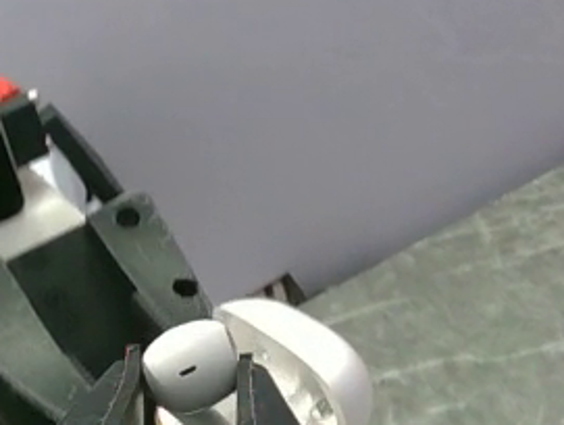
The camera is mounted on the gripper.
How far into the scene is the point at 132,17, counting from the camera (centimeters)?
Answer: 63.7
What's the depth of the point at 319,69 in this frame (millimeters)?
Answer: 677
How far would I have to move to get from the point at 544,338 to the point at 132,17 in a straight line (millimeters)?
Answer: 382
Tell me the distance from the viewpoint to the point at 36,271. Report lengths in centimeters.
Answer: 25.4
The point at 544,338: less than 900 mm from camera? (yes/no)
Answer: yes
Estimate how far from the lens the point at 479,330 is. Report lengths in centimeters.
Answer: 59.7
